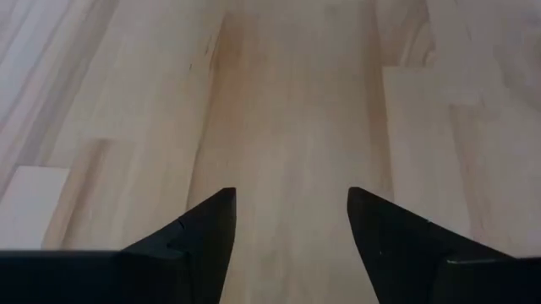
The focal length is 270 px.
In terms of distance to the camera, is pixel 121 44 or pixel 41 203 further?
pixel 121 44

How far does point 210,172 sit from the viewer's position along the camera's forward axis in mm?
195

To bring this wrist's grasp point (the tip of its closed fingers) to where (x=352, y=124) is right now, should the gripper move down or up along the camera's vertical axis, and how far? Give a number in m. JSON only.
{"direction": "up", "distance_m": 0.042}

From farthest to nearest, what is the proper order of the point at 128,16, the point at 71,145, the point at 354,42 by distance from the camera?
the point at 128,16 > the point at 354,42 > the point at 71,145

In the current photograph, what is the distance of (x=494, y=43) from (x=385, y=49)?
3.64 inches

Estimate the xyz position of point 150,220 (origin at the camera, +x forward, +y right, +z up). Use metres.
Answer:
(0.183, -0.082, -0.044)

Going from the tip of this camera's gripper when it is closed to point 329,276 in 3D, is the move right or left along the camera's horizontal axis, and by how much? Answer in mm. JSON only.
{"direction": "right", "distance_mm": 24}

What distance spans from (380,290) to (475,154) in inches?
6.29

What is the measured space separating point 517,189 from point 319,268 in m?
0.14

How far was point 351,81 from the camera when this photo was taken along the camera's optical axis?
0.22 meters

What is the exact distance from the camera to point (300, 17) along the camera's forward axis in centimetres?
25.2

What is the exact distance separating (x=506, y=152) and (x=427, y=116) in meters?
0.06

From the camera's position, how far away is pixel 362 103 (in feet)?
0.69

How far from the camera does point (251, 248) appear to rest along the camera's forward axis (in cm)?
17.4

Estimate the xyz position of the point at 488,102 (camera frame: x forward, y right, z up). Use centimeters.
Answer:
(20.7, 16.5, 4.0)

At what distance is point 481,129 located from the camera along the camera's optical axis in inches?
7.80

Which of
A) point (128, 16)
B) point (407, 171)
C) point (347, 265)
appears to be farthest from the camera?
point (128, 16)

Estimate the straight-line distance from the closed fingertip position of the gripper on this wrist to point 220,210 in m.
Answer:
0.04

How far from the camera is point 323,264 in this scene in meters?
0.17

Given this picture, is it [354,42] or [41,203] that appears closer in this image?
[41,203]

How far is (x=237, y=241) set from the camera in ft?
0.58

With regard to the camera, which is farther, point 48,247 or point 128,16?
point 128,16

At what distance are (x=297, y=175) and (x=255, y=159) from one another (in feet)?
0.11

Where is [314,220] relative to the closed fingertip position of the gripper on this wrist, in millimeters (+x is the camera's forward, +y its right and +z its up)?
(69, 18, -24)

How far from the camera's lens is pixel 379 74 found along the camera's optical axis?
0.727 feet

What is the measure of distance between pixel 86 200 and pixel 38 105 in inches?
4.05

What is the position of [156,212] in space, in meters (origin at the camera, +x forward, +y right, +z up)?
(0.185, -0.079, -0.039)
